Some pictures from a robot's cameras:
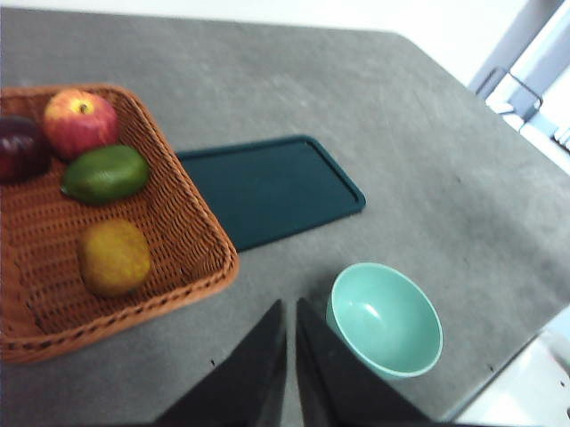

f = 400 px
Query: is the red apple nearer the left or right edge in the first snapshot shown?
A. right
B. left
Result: B
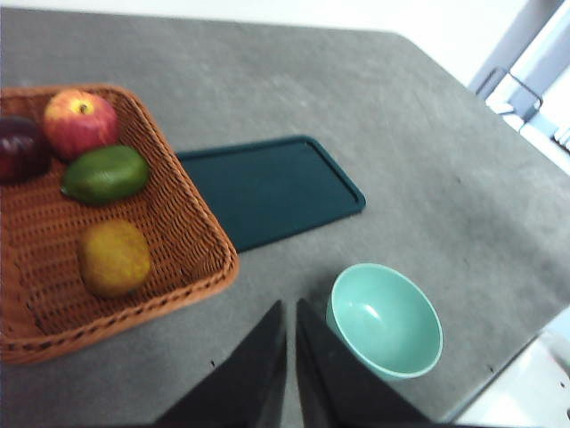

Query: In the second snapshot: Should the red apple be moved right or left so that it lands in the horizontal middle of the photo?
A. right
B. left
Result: A
